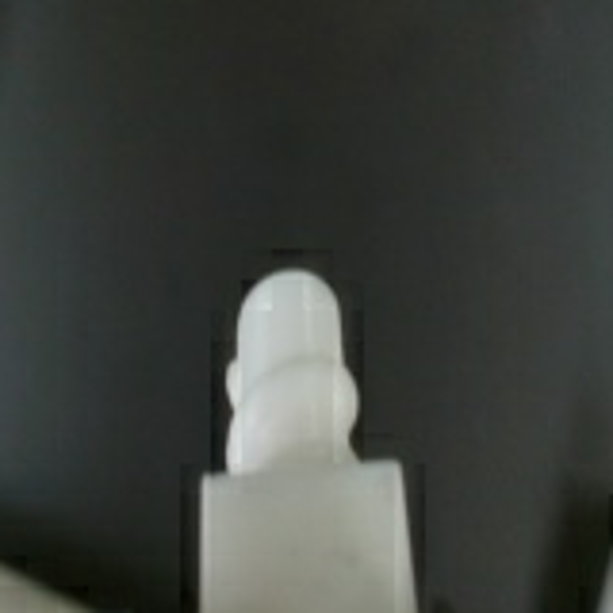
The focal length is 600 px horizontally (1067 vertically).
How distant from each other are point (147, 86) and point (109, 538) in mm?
82

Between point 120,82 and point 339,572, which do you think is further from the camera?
point 120,82

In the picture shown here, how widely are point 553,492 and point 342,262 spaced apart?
7.7cm

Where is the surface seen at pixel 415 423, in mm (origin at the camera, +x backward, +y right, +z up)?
(-191, 34, -21)

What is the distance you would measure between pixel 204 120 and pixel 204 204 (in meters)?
0.01

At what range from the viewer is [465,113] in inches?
7.35

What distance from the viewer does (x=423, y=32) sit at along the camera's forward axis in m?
0.19

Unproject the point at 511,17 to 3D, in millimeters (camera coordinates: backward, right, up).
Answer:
(-185, 61, 48)

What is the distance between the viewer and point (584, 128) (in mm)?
186

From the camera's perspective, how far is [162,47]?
0.19m

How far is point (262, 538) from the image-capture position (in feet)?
0.24

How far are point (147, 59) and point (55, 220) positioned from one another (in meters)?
0.04

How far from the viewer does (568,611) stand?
19.2cm

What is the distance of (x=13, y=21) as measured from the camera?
18.7 cm

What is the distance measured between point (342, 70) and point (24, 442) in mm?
120

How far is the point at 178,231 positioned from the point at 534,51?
112 mm

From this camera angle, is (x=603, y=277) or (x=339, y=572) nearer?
(x=339, y=572)

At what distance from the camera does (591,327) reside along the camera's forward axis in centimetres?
18.9

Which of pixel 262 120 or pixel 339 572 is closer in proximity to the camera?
pixel 339 572

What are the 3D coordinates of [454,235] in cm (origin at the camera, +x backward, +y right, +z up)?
(-18.8, 4.5, 1.2)

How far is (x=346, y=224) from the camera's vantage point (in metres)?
0.19
